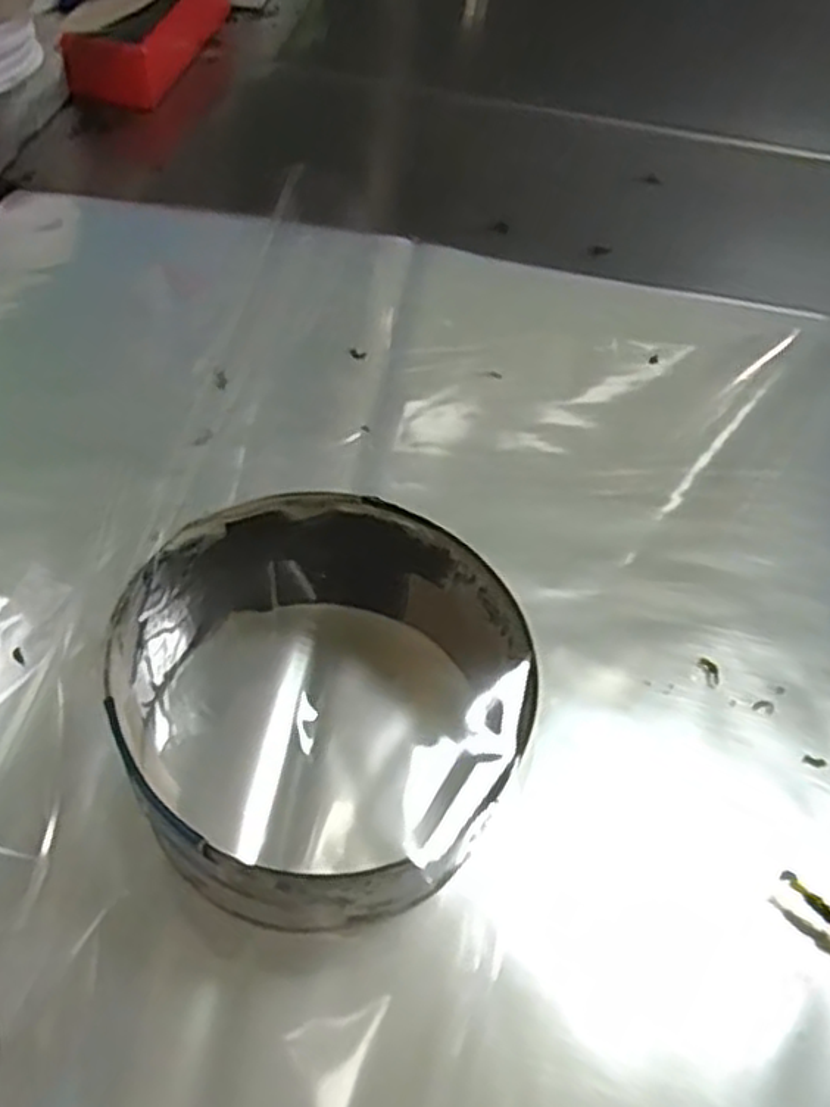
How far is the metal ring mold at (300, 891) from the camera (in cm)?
44.9
